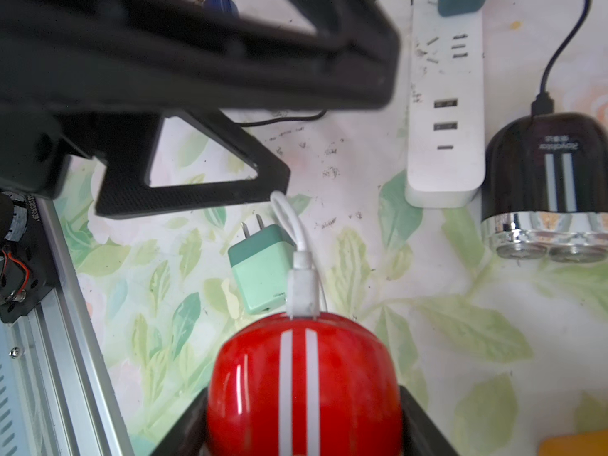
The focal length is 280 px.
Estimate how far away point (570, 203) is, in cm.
13.1
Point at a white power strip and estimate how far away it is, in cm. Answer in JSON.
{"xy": [448, 100], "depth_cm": 16.7}
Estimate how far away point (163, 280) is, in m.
0.238
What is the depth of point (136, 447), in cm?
21.3
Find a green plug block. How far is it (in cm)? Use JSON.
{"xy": [262, 256], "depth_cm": 18.9}
